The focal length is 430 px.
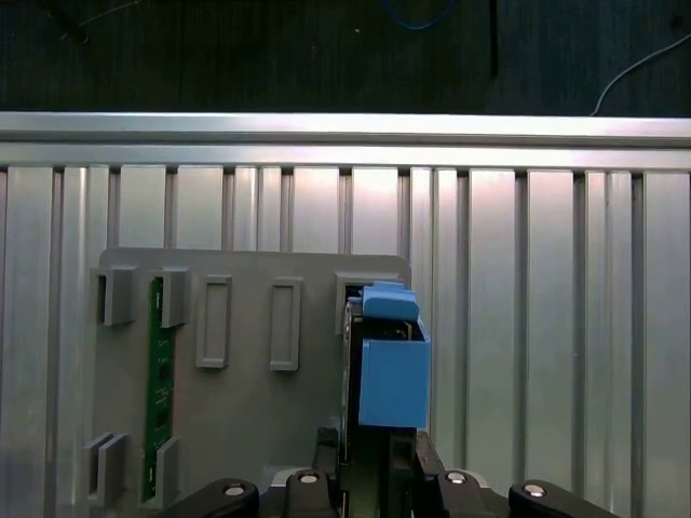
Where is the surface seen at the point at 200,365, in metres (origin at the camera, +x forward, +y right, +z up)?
(0.269, -0.092, -0.064)

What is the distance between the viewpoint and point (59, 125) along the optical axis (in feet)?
0.954

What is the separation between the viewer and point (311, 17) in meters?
1.140

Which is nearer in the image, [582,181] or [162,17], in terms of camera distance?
[582,181]

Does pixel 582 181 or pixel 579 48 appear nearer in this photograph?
pixel 582 181

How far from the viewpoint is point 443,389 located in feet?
0.939

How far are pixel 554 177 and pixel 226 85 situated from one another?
1050mm

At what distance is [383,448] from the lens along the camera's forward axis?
5.22 inches

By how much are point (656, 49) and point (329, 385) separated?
54.02 inches

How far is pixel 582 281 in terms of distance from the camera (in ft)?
0.948

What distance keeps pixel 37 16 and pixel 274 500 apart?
1.506 metres

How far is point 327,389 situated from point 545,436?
0.494ft

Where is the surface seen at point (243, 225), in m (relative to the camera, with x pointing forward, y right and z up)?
(0.289, -0.069, 0.026)

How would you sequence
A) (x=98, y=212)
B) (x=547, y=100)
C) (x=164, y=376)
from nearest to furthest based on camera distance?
(x=164, y=376)
(x=98, y=212)
(x=547, y=100)

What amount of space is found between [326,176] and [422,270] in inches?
3.58

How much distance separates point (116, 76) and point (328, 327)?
46.68 inches

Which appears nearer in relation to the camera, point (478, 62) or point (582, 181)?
point (582, 181)

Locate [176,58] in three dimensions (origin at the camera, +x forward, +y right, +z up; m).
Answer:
(1.138, -0.455, 0.552)

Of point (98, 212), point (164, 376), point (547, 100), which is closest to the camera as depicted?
point (164, 376)

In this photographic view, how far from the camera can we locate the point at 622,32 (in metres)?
1.136

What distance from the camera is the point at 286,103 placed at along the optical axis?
44.57 inches

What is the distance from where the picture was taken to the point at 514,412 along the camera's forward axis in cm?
28.6

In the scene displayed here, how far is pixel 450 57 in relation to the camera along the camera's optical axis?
3.713 ft
